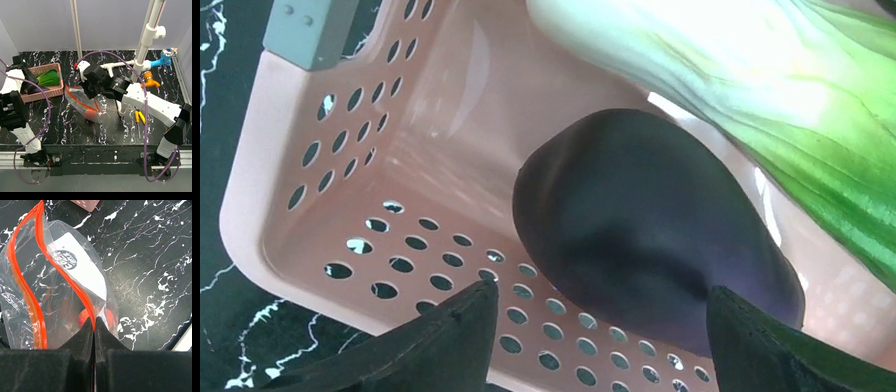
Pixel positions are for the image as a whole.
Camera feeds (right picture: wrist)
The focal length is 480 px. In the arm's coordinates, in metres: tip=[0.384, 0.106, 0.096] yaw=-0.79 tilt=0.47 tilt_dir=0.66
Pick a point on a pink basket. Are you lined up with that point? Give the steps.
Pink basket: at (291, 178)
Going straight down, the gripper lands at: (598, 283)
Gap right in the image ≈ -0.084 m
Gap up in the image ≈ 0.039 m
Image right, in the arm's axes = (cos(yaw), sin(yaw)) = (cos(-0.79), sin(-0.79)) = (0.704, -0.710)
Image up, in the arm's axes = (-sin(yaw), cos(yaw)) = (0.710, 0.704)
Move = gap right * image right + gap up * image up = -0.084 * (0.704, -0.710) + 0.039 * (0.710, 0.704) = (-0.031, 0.087) m
Target = tip + move = (0.384, 0.106) + (-0.031, 0.087) = (0.353, 0.193) m
Distance to move = sqrt((-0.031)^2 + 0.087^2) = 0.092 m
Lined up (within 0.02 m)? 0.092 >= 0.02, so no
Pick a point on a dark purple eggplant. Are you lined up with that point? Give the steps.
Dark purple eggplant: at (644, 228)
Going straight down, the gripper lands at: (598, 283)
Gap right in the image ≈ 0.015 m
Gap up in the image ≈ 0.019 m
Image right, in the arm's axes = (cos(yaw), sin(yaw)) = (cos(-0.79), sin(-0.79)) = (0.704, -0.710)
Image up, in the arm's axes = (-sin(yaw), cos(yaw)) = (0.710, 0.704)
Move = gap right * image right + gap up * image up = 0.015 * (0.704, -0.710) + 0.019 * (0.710, 0.704) = (0.024, 0.003) m
Target = tip + move = (0.384, 0.106) + (0.024, 0.003) = (0.408, 0.109) m
Distance to move = sqrt(0.024^2 + 0.003^2) = 0.024 m
Lined up (within 0.02 m)? 0.024 >= 0.02, so no
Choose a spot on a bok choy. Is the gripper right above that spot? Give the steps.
Bok choy: at (852, 135)
Going straight down, the gripper lands at: (598, 283)
Gap right in the image ≈ 0.080 m
Gap up in the image ≈ 0.046 m
Image right, in the arm's axes = (cos(yaw), sin(yaw)) = (cos(-0.79), sin(-0.79)) = (0.704, -0.710)
Image up, in the arm's axes = (-sin(yaw), cos(yaw)) = (0.710, 0.704)
Move = gap right * image right + gap up * image up = 0.080 * (0.704, -0.710) + 0.046 * (0.710, 0.704) = (0.089, -0.024) m
Target = tip + move = (0.384, 0.106) + (0.089, -0.024) = (0.473, 0.082) m
Distance to move = sqrt(0.089^2 + (-0.024)^2) = 0.092 m
Lined up (within 0.02 m)? 0.092 >= 0.02, so no
